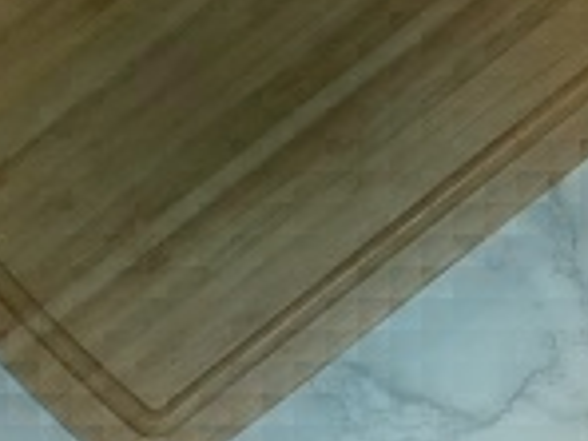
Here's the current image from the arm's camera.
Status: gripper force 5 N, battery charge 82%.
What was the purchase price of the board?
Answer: The photograph cannot show that.
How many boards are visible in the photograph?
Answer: One board.
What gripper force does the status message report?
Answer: The reported gripper force is 5 N.
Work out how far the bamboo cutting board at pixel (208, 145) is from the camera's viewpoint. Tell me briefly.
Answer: Looks like 17 inches.
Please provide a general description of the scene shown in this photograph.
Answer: A brown wooden board with a groove running along its edges lies at an angle and fills most of the view. Beneath it is a pale blue surface with darker, marble-like veining. The image is somewhat blurry, and nothing is resting on the visible part of the board.
